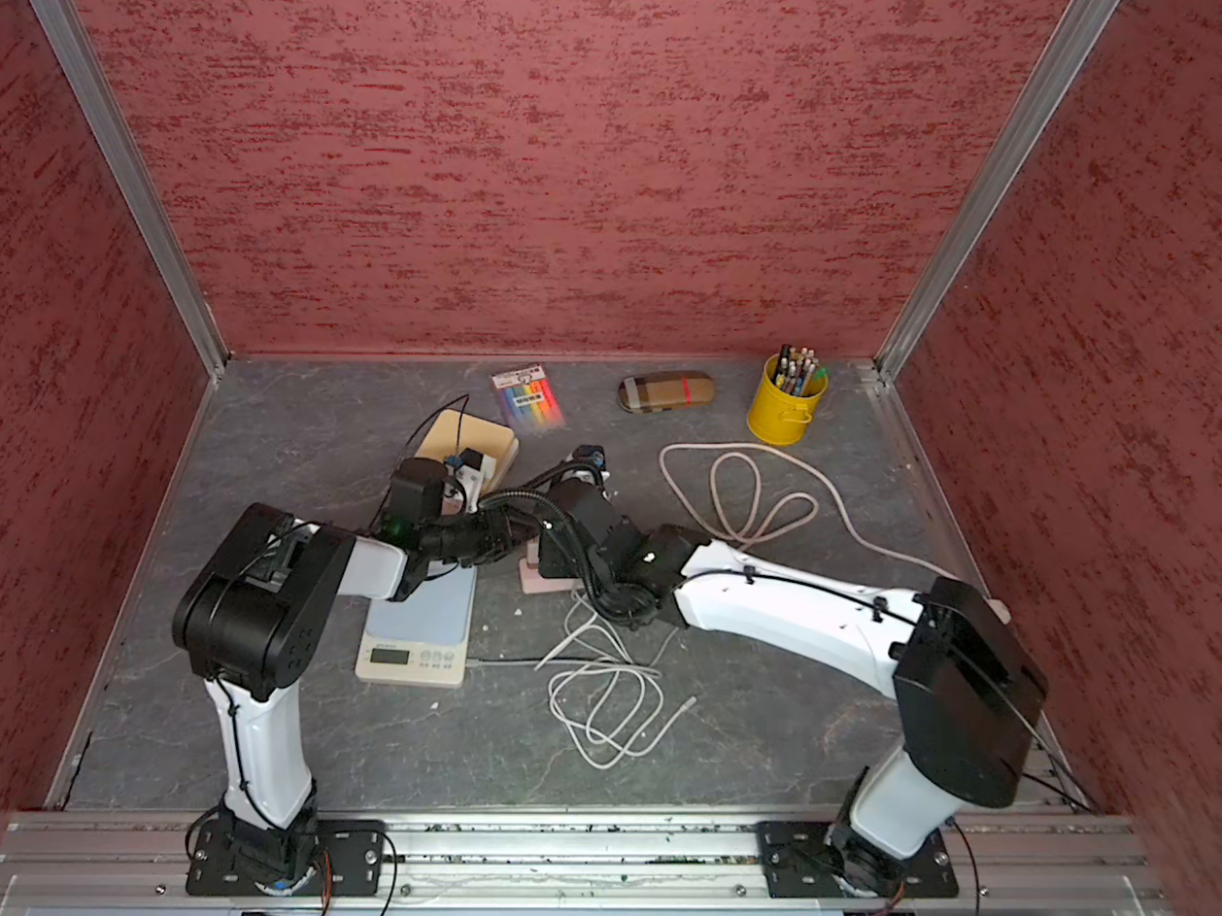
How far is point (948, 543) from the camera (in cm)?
105.1
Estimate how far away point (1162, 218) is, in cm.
74.6
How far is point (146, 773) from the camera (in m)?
0.81
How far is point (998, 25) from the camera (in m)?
0.85
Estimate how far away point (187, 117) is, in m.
0.93
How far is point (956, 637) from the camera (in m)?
0.51
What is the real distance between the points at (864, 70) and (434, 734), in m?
0.97
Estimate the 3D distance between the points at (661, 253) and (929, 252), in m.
0.42
